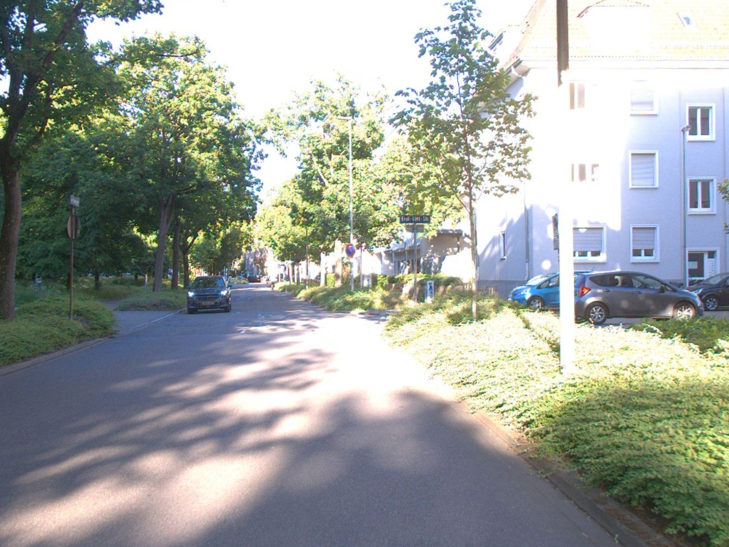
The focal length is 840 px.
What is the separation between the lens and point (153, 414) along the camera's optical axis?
921cm

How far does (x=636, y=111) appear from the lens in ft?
122

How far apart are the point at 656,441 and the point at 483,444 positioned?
2529mm

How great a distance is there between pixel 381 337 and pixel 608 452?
1436 centimetres

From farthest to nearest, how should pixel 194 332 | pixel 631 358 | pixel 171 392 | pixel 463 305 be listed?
1. pixel 194 332
2. pixel 463 305
3. pixel 171 392
4. pixel 631 358

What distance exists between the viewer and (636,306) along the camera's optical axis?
2483 centimetres

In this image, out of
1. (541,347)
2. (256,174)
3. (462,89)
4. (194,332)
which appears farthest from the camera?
(256,174)

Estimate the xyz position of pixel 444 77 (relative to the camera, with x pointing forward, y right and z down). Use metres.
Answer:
(16.56, 1.56, -3.66)

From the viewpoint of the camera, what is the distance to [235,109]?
44144mm

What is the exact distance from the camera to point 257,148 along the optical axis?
48.3m

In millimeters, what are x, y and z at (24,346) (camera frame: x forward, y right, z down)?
(15220, -6250, 1291)

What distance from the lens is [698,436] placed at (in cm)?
506

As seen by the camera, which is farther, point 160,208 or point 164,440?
point 160,208

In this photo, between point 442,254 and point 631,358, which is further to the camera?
point 442,254

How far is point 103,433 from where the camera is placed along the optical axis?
8.21 meters

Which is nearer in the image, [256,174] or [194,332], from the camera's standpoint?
[194,332]

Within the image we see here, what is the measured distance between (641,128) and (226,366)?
28448mm

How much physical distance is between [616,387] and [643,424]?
1.43 metres

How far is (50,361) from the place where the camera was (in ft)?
51.4

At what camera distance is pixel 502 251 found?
4267cm

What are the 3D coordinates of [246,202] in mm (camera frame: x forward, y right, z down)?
(54147, -7628, -4380)

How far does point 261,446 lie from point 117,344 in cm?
1305

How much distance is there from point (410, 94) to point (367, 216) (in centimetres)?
2466
